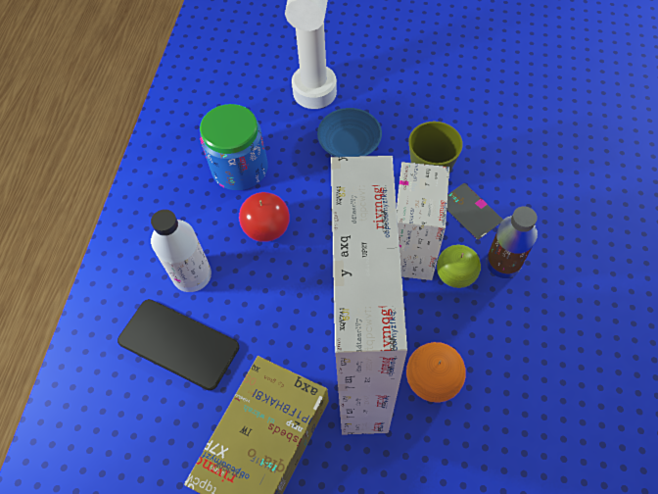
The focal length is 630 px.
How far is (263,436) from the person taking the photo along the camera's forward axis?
73.4cm

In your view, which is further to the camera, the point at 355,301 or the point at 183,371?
the point at 183,371

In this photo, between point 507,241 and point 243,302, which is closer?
point 507,241

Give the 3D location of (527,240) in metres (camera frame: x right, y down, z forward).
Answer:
(0.255, -0.008, 0.798)

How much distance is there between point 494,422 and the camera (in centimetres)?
79.0

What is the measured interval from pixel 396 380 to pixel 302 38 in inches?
21.96

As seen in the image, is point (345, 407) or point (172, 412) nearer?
point (345, 407)

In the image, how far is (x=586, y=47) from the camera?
1086mm

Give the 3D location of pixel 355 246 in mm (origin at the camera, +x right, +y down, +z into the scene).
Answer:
(24, 0, 553)

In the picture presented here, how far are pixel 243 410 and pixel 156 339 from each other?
0.585ft

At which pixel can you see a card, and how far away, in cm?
[472,211], 93.6 cm

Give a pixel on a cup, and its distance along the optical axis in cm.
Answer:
[435,144], 95.0 cm

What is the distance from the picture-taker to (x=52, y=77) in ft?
7.11

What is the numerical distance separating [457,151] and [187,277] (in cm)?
42.0

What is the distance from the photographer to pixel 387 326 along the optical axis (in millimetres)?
517

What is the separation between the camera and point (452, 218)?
93.3 centimetres

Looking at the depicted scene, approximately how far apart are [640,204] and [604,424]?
349 mm

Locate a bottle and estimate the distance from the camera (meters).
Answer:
(179, 251), 0.795 meters

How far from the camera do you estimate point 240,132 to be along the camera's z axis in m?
0.89

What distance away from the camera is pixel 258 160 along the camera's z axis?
3.046 ft
